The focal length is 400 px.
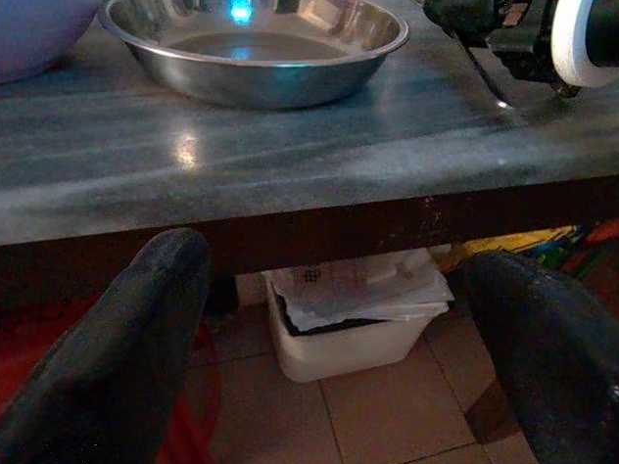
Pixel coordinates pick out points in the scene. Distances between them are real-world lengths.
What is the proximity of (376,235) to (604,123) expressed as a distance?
137 mm

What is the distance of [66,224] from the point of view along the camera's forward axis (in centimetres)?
14.2

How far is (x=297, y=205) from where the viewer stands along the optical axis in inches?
6.45

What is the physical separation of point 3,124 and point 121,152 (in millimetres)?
53

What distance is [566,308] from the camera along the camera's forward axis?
69 millimetres

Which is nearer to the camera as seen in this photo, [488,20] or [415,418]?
[488,20]

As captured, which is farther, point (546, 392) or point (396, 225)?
point (396, 225)

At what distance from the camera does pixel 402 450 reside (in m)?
0.76

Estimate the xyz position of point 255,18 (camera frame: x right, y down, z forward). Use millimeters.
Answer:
(-35, -139, 255)

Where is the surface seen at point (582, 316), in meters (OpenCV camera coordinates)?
(0.047, 0.014, 0.067)

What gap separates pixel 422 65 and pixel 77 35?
0.622 ft

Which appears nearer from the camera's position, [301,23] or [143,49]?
[143,49]

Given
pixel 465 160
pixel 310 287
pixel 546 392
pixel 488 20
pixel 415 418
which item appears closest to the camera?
pixel 546 392

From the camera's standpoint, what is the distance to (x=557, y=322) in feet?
0.22

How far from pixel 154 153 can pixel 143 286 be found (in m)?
0.10

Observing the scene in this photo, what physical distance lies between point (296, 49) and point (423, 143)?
11.5 cm

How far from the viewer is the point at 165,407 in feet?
0.24

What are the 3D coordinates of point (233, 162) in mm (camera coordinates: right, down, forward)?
(-30, -28, 158)

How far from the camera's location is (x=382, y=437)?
774mm

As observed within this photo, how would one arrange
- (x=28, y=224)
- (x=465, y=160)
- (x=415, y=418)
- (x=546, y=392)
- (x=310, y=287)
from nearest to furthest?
(x=546, y=392), (x=28, y=224), (x=465, y=160), (x=310, y=287), (x=415, y=418)

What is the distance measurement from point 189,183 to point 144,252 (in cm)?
7.0

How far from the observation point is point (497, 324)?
86 millimetres

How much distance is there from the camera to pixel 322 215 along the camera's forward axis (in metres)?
0.17
